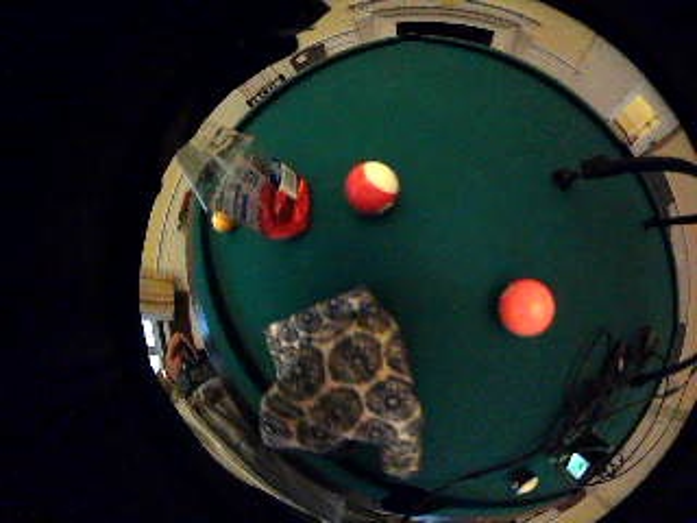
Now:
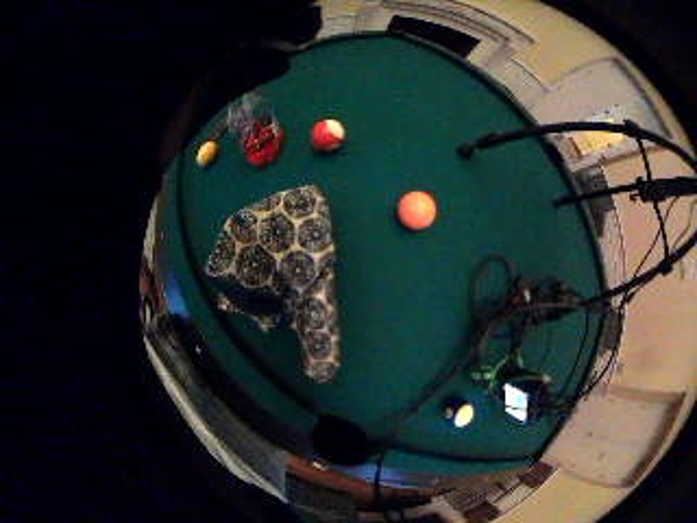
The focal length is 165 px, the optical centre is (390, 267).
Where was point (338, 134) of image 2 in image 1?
[388, 186]
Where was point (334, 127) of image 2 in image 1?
[379, 176]
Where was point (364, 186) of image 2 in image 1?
[447, 263]
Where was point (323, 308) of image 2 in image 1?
[406, 444]
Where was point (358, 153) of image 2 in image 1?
[426, 204]
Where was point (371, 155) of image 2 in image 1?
[447, 205]
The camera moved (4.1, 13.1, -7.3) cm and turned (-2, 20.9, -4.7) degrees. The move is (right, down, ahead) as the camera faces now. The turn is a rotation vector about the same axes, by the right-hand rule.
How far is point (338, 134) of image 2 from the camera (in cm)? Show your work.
Same point in image 1: (388, 186)
Lens distortion: too large to triangulate
Depth by eye ~ 21.3 cm
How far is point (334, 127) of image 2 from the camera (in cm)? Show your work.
Same point in image 1: (379, 176)
Lens distortion: too large to triangulate
Depth by eye ~ 20.4 cm
